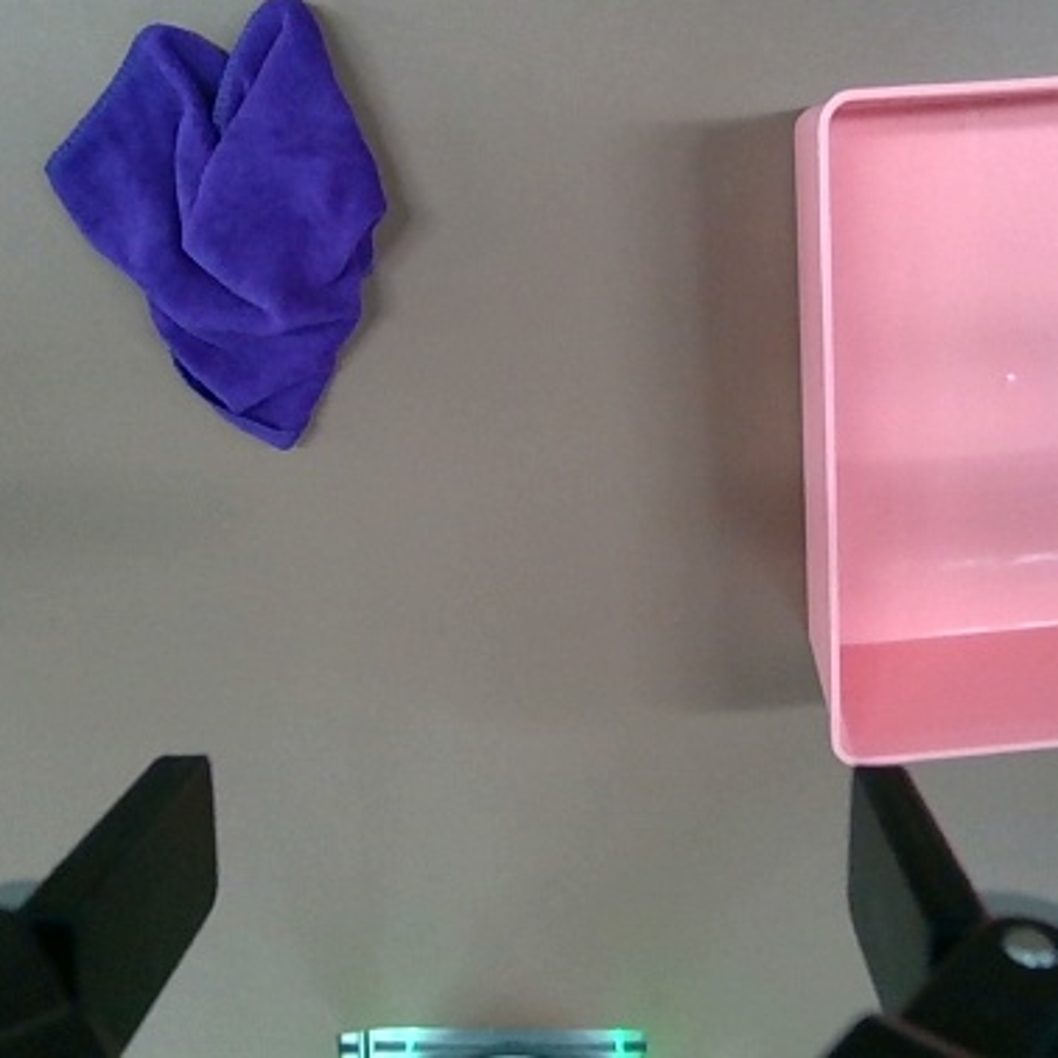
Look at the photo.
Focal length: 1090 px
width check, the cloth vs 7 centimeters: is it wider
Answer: yes
